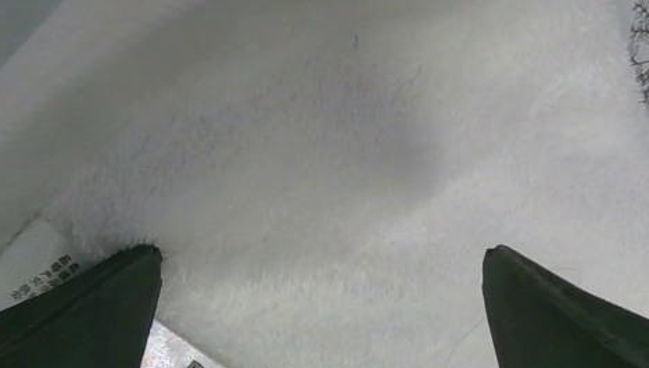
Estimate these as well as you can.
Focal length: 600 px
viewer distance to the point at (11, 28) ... 11.8 centimeters.
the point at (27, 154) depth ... 12.7 centimeters.
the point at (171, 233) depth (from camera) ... 14.9 centimeters.
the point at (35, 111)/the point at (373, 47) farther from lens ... The point at (373, 47).
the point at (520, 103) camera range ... 18.4 centimeters.
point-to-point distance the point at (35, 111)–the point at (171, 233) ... 4.3 centimeters.
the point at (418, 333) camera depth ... 20.3 centimeters.
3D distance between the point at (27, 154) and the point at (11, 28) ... 2.6 centimeters.
